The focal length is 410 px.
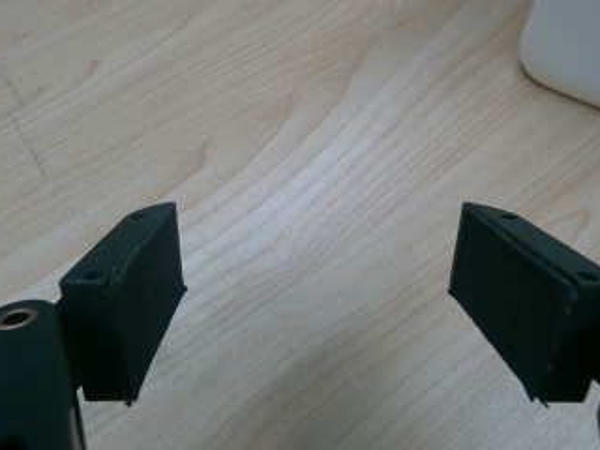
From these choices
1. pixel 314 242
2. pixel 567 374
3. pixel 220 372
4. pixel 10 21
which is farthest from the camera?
pixel 10 21

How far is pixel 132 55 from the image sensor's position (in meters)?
0.230

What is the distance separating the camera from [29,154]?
0.193 meters

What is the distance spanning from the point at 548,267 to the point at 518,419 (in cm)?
8.0

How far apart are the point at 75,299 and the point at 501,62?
0.226m

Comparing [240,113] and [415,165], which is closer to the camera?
[415,165]

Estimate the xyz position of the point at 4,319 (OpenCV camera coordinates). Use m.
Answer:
(-0.050, 0.016, 0.066)

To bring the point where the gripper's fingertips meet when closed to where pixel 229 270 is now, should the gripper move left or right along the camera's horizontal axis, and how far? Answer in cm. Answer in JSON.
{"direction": "left", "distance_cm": 3.3}

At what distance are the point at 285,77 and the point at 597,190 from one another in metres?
0.151

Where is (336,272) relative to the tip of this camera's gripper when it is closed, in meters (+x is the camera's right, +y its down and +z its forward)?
(0.008, 0.011, 0.043)

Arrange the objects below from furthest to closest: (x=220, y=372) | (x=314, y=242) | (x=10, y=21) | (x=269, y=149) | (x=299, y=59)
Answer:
(x=10, y=21)
(x=299, y=59)
(x=269, y=149)
(x=314, y=242)
(x=220, y=372)

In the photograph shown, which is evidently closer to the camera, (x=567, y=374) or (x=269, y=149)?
(x=567, y=374)

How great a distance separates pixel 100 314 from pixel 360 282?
103 mm

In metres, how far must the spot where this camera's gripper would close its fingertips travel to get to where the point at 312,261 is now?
0.046

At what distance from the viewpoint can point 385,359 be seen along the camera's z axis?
0.141 metres

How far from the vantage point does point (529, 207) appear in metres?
0.169

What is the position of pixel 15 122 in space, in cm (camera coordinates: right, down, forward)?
(-14.8, -5.3, 20.5)

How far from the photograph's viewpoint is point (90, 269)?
72mm

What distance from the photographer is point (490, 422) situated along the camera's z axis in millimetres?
130

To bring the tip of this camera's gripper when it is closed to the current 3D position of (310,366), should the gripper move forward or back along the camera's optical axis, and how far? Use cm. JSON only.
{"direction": "forward", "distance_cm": 2.6}

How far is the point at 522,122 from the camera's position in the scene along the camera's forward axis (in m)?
0.192

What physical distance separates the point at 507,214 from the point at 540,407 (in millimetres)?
78

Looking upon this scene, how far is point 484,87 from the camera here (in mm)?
205

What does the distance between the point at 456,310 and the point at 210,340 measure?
0.292ft

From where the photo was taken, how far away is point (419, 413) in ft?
0.432

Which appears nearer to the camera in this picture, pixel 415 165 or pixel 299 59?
pixel 415 165

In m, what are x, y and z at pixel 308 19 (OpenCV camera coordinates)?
(0.005, -0.121, 0.240)
